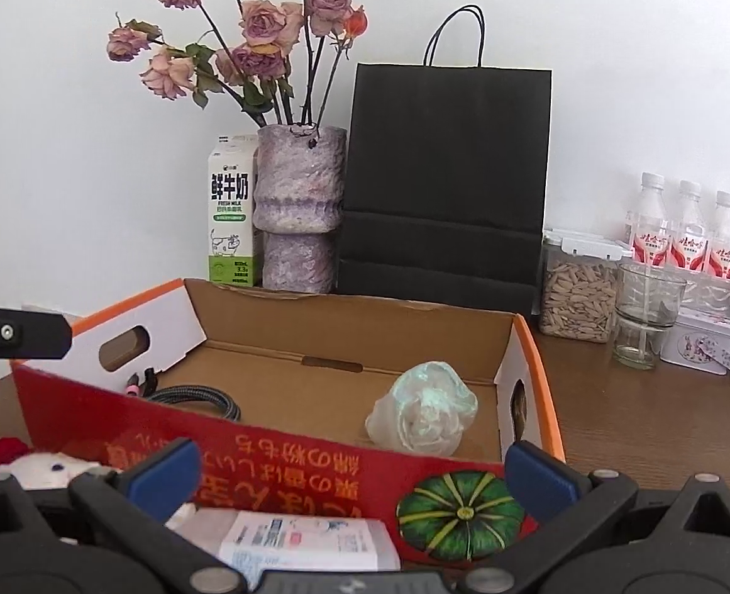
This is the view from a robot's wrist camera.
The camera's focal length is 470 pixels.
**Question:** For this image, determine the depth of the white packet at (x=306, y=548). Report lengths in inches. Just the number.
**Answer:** 6.1

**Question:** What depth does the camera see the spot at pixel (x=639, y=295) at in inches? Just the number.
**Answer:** 19.1

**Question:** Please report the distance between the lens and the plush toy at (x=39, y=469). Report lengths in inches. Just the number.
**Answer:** 6.5

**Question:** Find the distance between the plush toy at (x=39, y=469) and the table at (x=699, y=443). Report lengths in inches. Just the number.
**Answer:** 18.1

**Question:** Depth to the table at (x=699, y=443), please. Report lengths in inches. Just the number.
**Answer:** 12.2

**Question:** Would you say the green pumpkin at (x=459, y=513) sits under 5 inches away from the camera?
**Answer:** no

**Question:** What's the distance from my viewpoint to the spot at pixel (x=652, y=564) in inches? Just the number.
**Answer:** 2.0

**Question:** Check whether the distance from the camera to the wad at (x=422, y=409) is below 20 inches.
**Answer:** yes

